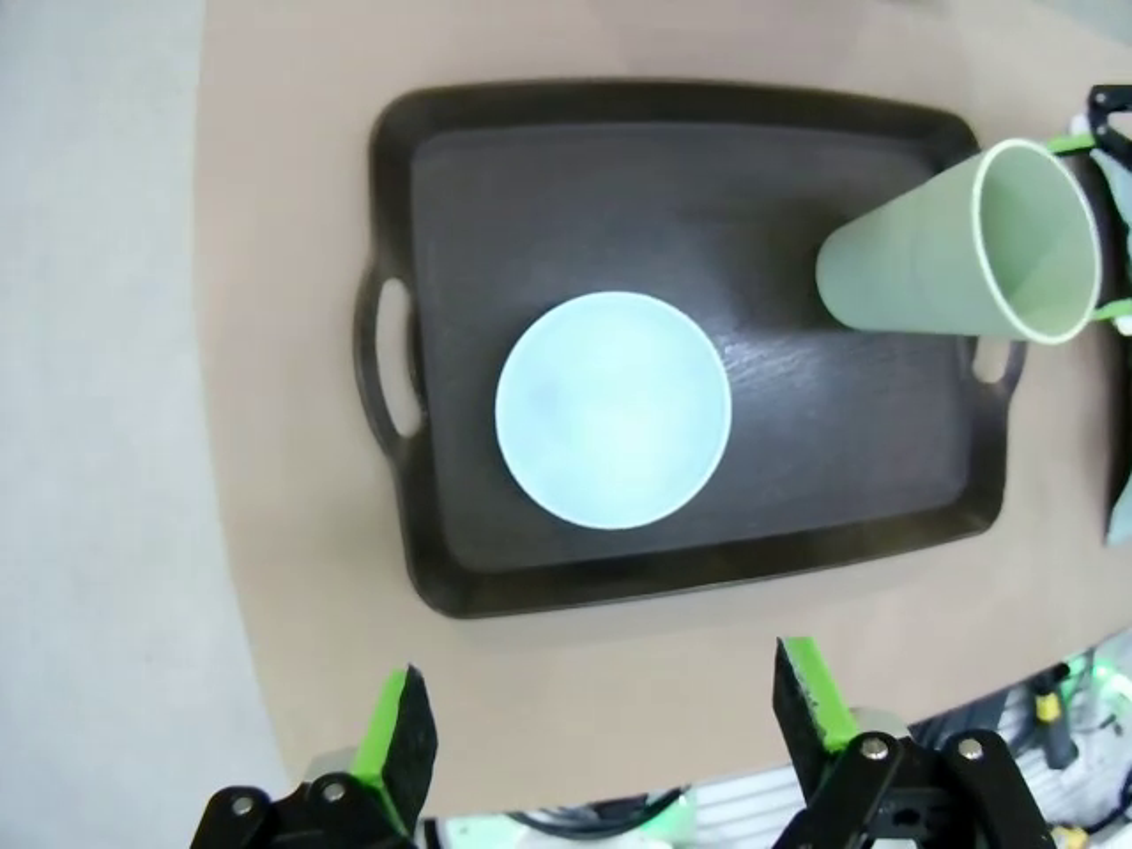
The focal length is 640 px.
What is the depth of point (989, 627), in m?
0.478
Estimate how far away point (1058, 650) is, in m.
0.512
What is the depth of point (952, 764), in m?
0.081
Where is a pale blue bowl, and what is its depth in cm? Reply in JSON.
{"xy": [612, 409], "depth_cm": 32.0}
